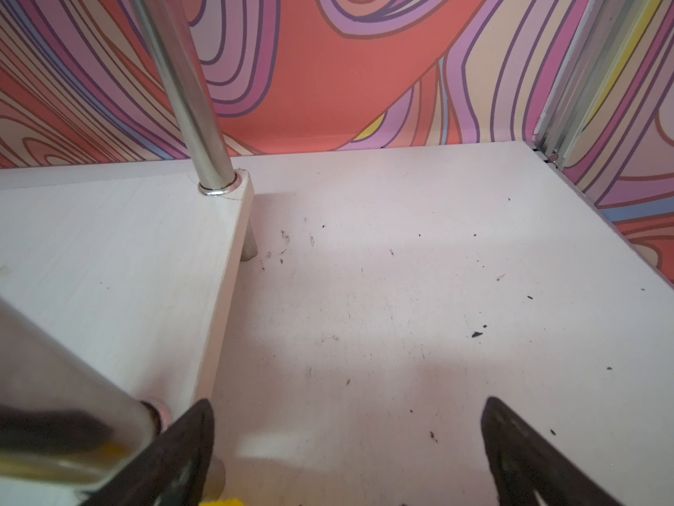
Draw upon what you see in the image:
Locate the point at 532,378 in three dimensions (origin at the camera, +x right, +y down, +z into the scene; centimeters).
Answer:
(13.1, 7.8, 18.5)

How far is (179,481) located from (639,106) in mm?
486

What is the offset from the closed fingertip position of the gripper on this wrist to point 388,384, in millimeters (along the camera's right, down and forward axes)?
(28, 27, 83)

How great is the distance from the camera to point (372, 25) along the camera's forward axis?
0.336 metres

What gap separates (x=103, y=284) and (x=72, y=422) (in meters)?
0.112

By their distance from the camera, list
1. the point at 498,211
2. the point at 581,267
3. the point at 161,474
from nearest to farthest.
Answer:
the point at 161,474
the point at 581,267
the point at 498,211

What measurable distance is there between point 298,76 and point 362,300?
300mm

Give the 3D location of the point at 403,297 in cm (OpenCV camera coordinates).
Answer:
(5.2, 3.2, 22.0)

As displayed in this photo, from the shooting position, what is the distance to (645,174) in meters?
0.295

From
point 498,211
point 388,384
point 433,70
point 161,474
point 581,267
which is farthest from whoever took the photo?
point 433,70

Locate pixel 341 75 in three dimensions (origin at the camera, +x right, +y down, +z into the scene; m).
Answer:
(0.006, -0.217, 0.371)

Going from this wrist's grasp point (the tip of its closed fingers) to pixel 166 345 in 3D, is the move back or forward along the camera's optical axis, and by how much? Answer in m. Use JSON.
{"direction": "forward", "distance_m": 0.046}

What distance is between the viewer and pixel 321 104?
0.392 metres

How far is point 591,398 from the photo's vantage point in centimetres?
17.8

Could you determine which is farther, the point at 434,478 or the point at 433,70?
the point at 433,70

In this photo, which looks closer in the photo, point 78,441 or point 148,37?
point 78,441

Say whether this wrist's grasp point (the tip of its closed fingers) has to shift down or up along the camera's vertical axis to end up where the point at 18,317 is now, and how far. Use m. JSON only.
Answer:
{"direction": "up", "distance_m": 0.036}

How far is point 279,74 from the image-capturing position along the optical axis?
369mm

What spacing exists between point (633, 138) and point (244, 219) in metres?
0.428

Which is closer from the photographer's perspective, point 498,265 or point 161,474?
point 161,474

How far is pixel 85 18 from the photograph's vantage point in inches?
12.97

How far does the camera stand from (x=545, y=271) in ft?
0.810

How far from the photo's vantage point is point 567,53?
353 millimetres

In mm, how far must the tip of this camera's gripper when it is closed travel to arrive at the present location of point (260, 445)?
95

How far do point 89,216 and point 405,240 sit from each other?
0.251 meters

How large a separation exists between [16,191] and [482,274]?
1.293 feet

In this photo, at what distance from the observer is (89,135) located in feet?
1.358
